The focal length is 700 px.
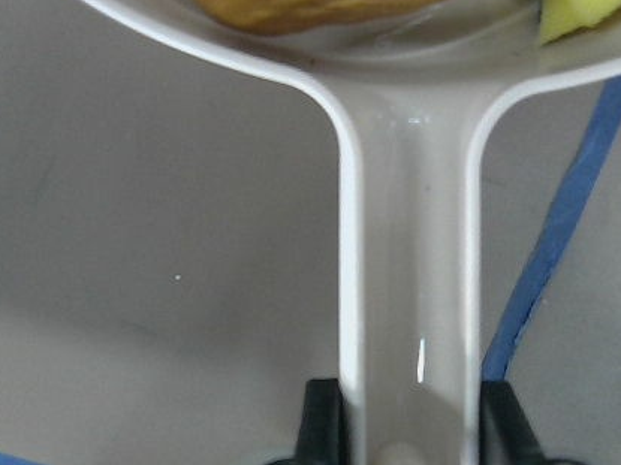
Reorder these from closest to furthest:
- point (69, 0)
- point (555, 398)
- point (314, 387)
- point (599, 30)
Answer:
point (314, 387), point (599, 30), point (69, 0), point (555, 398)

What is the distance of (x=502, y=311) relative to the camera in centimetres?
23.3

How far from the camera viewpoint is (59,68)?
21.5 centimetres

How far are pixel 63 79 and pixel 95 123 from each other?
1.5 cm

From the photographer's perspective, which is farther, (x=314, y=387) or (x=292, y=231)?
(x=292, y=231)

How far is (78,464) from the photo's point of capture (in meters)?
0.233

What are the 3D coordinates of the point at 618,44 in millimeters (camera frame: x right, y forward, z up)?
(71, 159, 44)

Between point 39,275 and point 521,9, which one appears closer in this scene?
point 521,9

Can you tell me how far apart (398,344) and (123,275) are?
10.5 cm

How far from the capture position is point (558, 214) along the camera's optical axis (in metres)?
0.230

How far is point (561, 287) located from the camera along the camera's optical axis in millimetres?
234

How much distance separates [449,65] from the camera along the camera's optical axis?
0.182 meters

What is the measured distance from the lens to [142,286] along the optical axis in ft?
0.740

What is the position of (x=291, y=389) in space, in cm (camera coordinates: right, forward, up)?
(-0.7, 23.3, -5.3)

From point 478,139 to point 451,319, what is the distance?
0.039m

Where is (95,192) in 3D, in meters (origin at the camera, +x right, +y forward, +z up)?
(-0.066, 0.221, 0.012)

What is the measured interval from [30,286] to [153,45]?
0.273 feet

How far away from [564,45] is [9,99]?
0.158m

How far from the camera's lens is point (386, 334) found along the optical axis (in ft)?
0.514

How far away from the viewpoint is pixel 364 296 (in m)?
0.151

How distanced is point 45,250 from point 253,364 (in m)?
0.074

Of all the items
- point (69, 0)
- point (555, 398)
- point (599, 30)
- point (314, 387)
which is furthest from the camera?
point (555, 398)

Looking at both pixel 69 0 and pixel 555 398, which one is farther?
pixel 555 398
